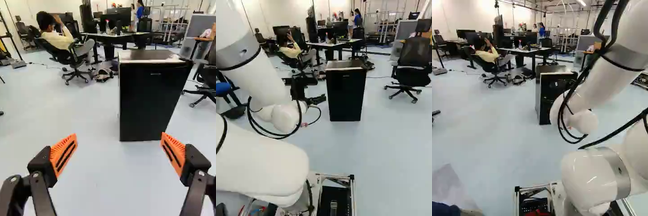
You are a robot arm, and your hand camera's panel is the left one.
distance from camera to the spot at <162, 155>? [cm] Roughly is fine.
Answer:
95 centimetres
Depth of the spot at <106, 86> from the viewer? [cm] Roughly is fine.
Answer:
218 centimetres
Quick one: depth of the fridge near <150, 101>? [cm] Roughly is fine.
Answer:
81 centimetres
Can you see whether the spot at <180, 12> or the spot at <146, 199> is farther from the camera?
Answer:
The spot at <180, 12>
